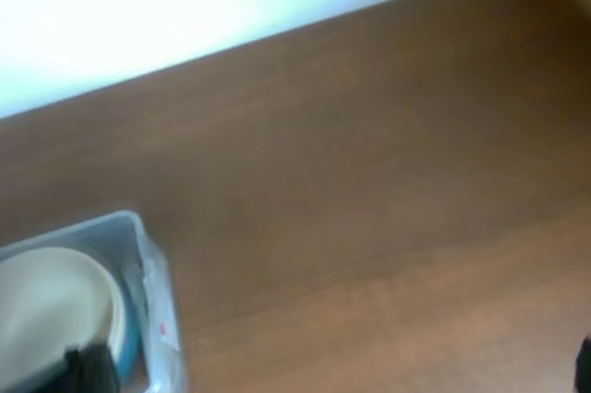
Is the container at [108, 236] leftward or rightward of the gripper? Left
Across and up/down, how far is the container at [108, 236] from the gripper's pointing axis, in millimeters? 234 mm to the left, 153 mm down
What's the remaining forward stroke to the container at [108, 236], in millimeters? 330 mm
